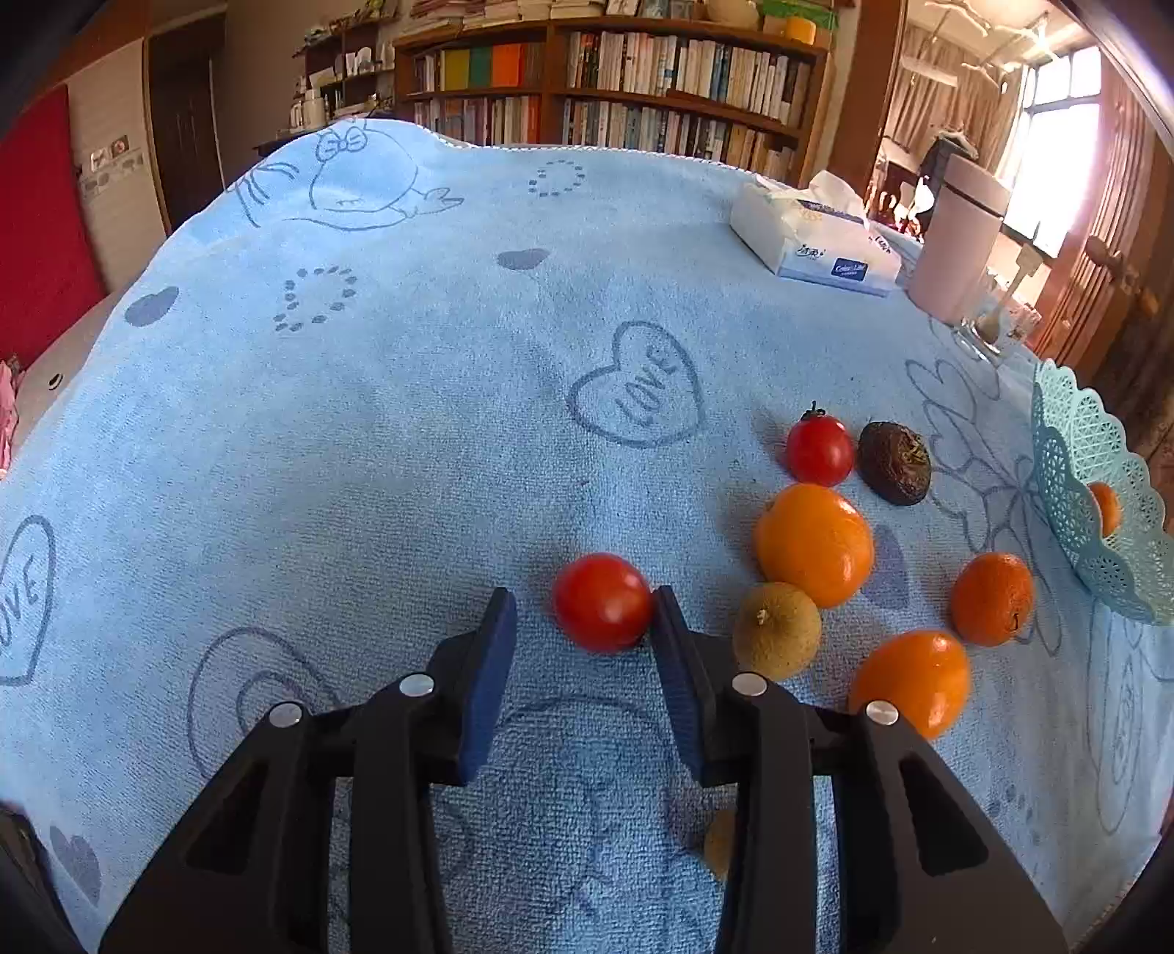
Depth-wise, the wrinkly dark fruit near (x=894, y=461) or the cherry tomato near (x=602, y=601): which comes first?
cherry tomato

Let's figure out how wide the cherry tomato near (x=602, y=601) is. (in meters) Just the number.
0.026

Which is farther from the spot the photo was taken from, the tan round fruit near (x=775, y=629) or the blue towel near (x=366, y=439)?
blue towel

